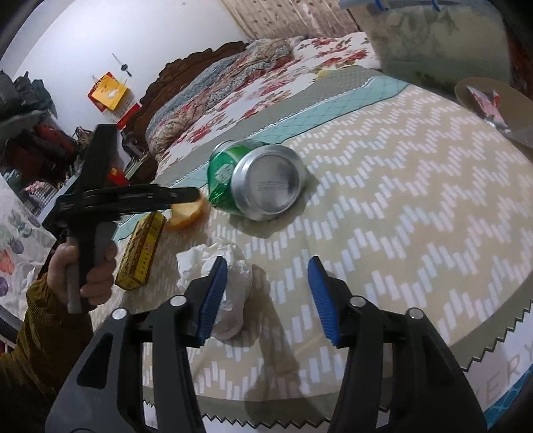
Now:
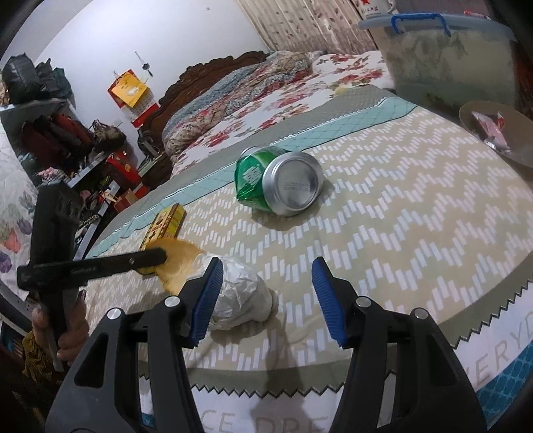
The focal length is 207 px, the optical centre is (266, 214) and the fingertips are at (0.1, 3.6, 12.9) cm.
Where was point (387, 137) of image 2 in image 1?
[379, 119]
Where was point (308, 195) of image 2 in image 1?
[287, 195]
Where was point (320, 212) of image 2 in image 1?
[306, 213]
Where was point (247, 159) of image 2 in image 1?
[219, 156]
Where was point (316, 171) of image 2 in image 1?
[295, 165]
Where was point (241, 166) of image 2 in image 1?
[213, 164]
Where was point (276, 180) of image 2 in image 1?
[248, 180]
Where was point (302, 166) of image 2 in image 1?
[278, 161]
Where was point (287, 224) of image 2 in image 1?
[270, 230]
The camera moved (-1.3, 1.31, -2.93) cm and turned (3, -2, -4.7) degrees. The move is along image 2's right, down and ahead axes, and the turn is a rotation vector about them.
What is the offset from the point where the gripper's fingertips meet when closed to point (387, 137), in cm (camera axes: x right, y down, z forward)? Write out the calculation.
In image 1: (379, 119)
Lens distortion: too large to triangulate
Depth ≈ 23.3 cm
Right of the camera ≈ 16.6 cm
Down from the camera ≈ -10.6 cm
From the fingertips = (right, down, depth) − fingertips = (16.6, -10.6, 23.3) − (0.1, 3.6, 12.9) = (16.5, -14.2, 10.4) cm
Between the fingers? no
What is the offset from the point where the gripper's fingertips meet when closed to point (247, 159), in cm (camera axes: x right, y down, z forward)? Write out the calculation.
In image 1: (219, 156)
Lens distortion: small
Corrected for the turn = (219, 156) rotated by (-3, 2, 4.7) degrees = (231, 165)
Shift in x = 231 − 247 = -16 px
Pixels from centre = 231 − 266 = -35 px
Depth = (focal length × move right − pixels from centre × move ahead) / shift = (207 × (-1.3) − (-35) × (-2.93)) / (-16) = (-269.1 − 102.55) / (-16) = -371.65 / (-16) = 23.2 cm
Right of the camera ≈ -2.2 cm
Down from the camera ≈ -6.3 cm
From the fingertips = (right, down, depth) − fingertips = (-2.2, -6.3, 23.2) − (0.1, 3.6, 12.9) = (-2.3, -9.9, 10.3) cm
Between the fingers? no
